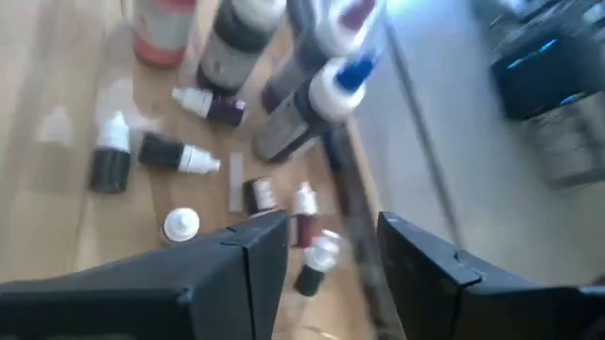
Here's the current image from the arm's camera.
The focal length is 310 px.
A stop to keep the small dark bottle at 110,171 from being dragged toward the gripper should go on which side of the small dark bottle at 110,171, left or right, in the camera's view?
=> right
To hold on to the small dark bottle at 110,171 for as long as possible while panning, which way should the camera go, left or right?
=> left
